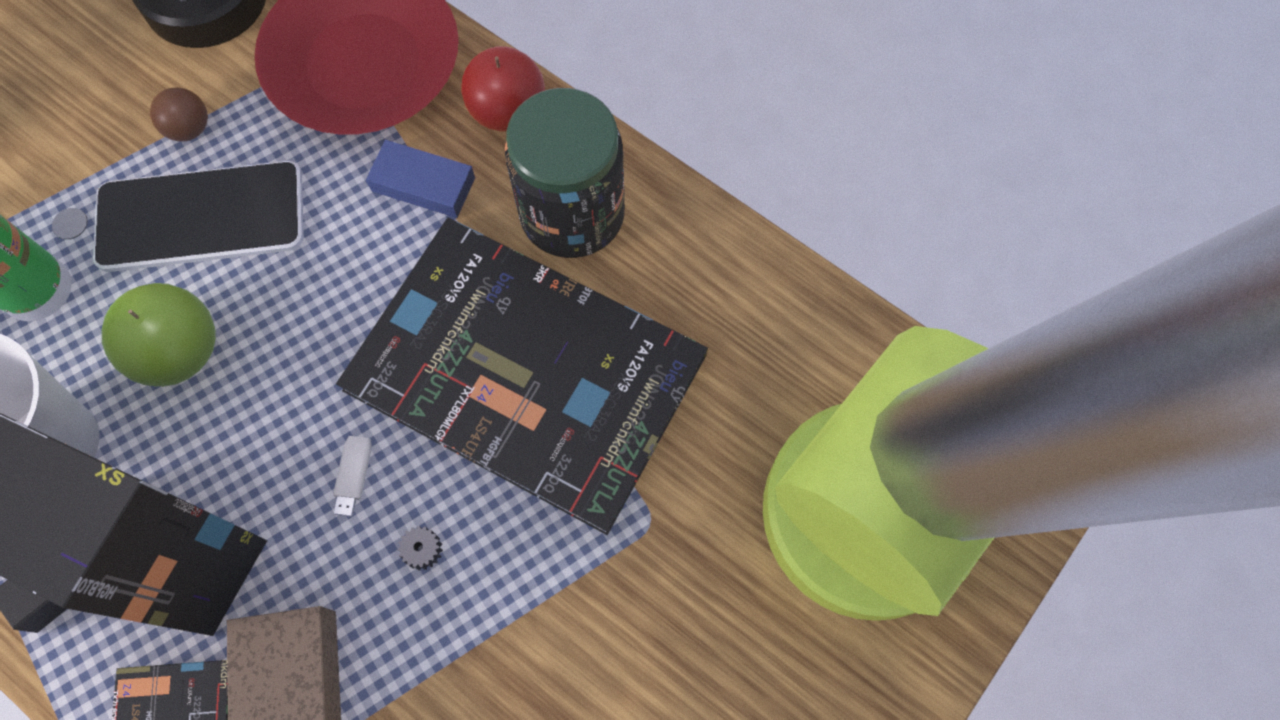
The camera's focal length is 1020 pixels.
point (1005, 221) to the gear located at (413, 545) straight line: 1172 millimetres.
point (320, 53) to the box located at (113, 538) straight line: 446 millimetres.
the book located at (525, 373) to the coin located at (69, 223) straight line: 366 millimetres.
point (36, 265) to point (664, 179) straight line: 445 millimetres.
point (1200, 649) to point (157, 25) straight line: 1393 millimetres.
